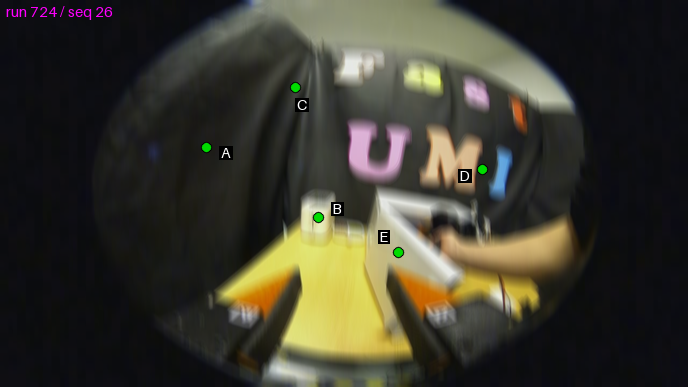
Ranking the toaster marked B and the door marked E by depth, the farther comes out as the toaster.
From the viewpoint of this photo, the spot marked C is 26 in away.
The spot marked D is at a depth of 27 in.
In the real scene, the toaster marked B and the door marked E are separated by 15 in, point to point.
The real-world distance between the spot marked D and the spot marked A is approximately 48 in.
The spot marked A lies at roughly 15 in from the camera.
